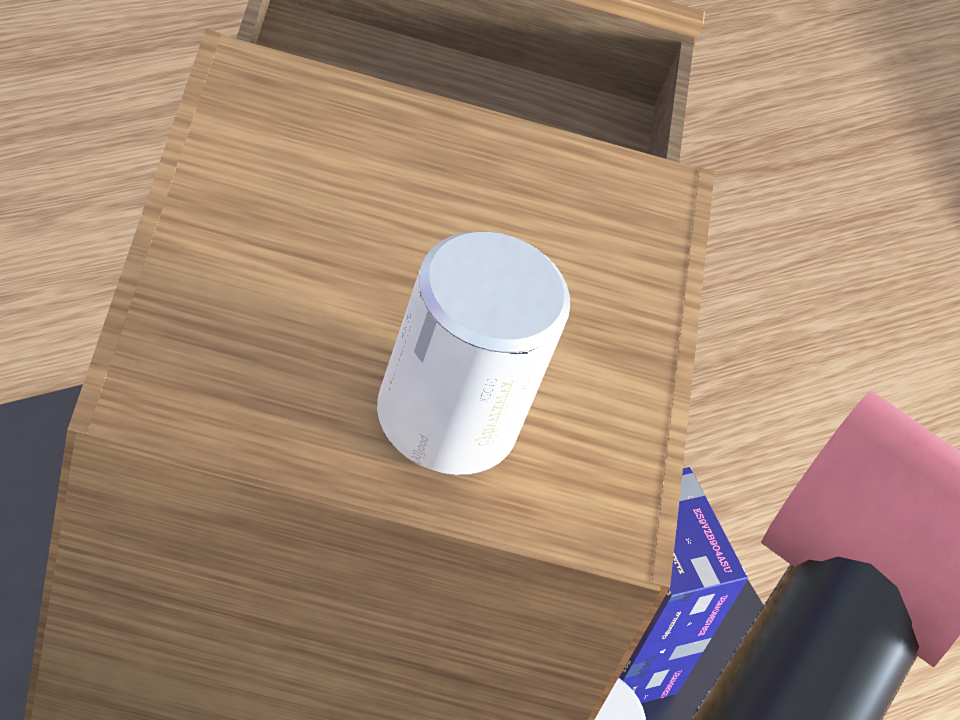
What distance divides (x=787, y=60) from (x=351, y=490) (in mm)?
2242

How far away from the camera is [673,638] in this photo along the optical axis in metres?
1.482

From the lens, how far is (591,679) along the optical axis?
3.766ft

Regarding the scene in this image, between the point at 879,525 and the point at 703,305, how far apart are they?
195.6 cm

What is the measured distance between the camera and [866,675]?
903mm

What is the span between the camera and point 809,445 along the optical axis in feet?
9.013

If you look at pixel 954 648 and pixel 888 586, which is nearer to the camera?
pixel 888 586

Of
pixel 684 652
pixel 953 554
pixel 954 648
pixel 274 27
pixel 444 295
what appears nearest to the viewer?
pixel 953 554

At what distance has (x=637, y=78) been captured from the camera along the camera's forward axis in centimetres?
140.1

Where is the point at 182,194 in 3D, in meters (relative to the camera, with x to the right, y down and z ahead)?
(-0.160, -0.089, 1.163)

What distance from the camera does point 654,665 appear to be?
59.36 inches

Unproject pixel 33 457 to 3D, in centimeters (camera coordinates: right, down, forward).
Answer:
(-32.2, 7.0, 156.3)

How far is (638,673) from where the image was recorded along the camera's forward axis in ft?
4.949

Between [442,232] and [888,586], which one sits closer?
[888,586]

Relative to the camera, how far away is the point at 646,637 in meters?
1.465

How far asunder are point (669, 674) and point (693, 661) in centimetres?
1.9

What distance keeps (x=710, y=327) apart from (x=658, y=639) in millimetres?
1390
